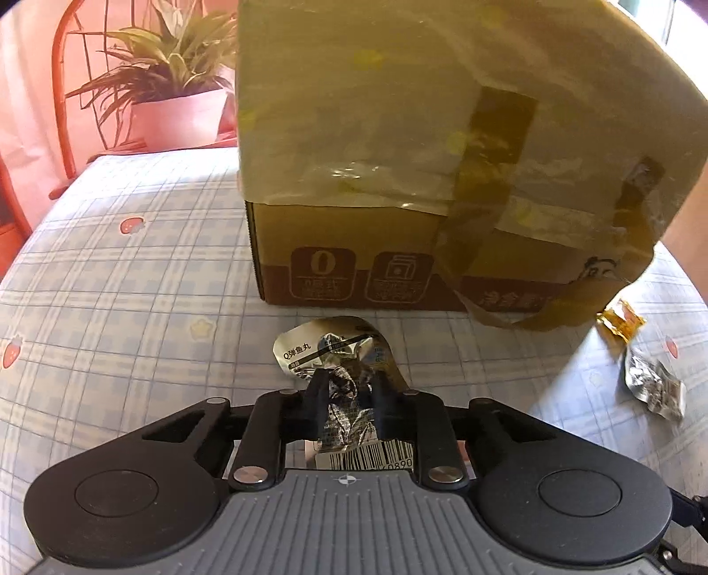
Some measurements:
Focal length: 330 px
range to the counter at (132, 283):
0.21m
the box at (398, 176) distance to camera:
0.14m
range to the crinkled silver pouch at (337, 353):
0.16m
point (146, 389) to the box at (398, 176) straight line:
0.18m
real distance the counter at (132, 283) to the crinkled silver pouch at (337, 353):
0.17m
